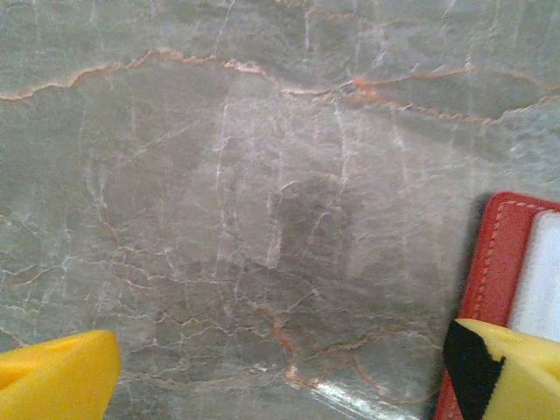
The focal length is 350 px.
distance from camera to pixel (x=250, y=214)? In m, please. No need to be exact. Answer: about 0.12 meters
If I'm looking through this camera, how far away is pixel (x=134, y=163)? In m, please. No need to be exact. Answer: about 0.12 meters
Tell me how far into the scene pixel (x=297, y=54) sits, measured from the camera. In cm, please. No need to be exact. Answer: about 12 centimeters
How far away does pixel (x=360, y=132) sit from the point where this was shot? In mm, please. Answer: about 117 millimeters
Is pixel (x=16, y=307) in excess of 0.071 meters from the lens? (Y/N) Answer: Y
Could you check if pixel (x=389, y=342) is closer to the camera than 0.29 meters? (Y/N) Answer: Y
